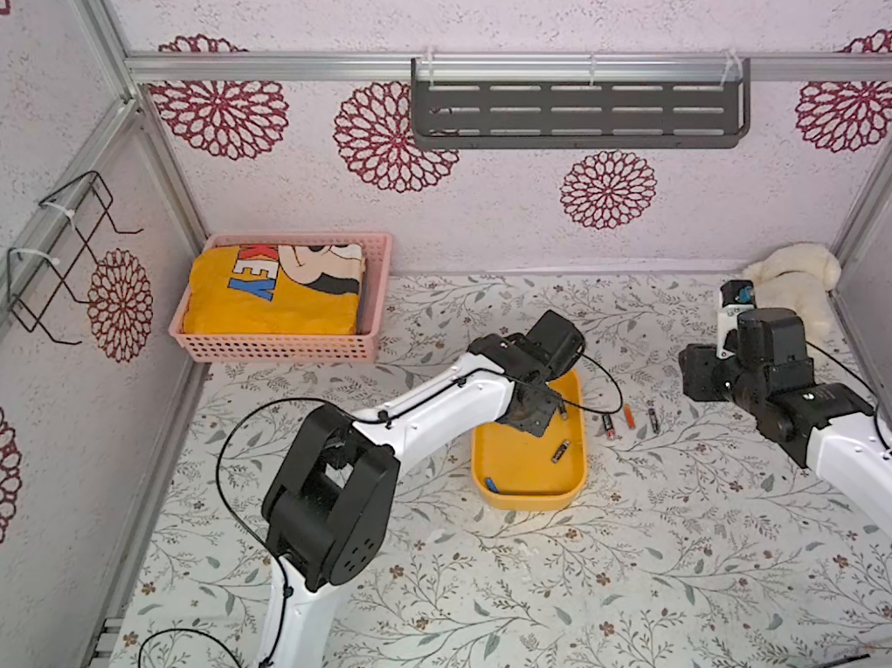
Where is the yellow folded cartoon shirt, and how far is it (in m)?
(315, 288), 1.128 m
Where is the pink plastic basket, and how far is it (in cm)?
(247, 296), 109.2 cm
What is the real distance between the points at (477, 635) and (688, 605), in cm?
28.1
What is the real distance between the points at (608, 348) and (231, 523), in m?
0.658
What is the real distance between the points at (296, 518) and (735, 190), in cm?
94.8
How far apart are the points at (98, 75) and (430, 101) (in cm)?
47.0
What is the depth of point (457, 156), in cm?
110.1
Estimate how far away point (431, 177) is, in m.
1.127
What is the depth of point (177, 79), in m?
0.980
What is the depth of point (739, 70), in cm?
93.7
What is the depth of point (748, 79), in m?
0.924
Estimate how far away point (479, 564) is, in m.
0.891
